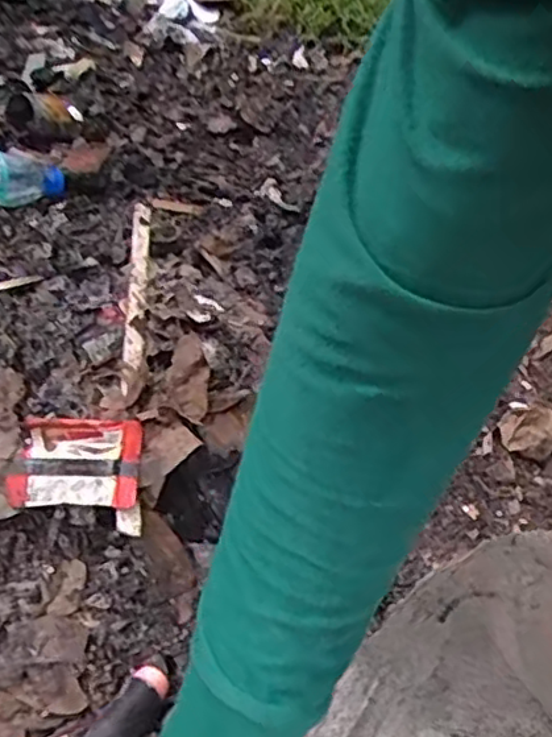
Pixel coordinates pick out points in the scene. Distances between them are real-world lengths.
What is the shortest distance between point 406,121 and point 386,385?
0.323 ft

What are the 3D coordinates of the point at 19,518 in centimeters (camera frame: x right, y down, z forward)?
(-20.1, 11.8, 61.2)

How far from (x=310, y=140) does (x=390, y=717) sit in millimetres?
1032

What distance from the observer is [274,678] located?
0.341 metres

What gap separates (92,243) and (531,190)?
754 mm

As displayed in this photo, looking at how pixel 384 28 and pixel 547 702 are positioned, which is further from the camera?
pixel 547 702

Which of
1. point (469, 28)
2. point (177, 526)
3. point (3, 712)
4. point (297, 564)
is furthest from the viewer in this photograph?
point (177, 526)

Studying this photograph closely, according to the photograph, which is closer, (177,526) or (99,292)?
(177,526)

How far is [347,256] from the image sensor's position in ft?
0.971

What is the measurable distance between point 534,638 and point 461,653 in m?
0.095

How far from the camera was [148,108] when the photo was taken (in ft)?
4.387

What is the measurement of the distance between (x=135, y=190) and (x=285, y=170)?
27.4cm

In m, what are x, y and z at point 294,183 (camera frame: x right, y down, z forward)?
(0.029, -0.275, 1.187)

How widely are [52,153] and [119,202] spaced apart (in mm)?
151

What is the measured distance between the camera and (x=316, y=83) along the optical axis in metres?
1.544

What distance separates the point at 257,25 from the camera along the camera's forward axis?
1.667 metres

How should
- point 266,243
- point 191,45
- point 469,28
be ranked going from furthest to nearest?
point 191,45
point 266,243
point 469,28

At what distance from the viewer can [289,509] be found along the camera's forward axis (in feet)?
1.085

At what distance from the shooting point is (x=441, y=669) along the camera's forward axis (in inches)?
21.97

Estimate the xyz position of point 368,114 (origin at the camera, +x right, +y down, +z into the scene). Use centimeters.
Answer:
(3.5, -9.6, 30.2)

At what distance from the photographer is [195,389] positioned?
0.640 m

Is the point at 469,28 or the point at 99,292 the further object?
the point at 99,292

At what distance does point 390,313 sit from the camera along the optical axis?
0.293 metres
